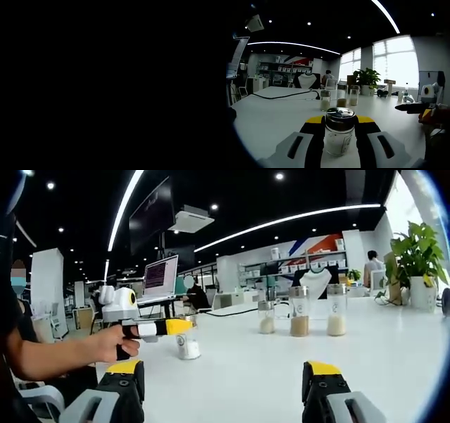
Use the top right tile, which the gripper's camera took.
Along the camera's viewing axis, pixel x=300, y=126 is 15.8 centimetres out.
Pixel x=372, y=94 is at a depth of 85.9 centimetres.
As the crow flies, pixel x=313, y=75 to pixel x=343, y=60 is 345.3 centimetres.
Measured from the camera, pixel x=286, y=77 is 372.8 centimetres away.
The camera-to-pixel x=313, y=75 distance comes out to 115.3 centimetres.
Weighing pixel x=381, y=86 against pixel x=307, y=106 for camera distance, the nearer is pixel x=307, y=106.
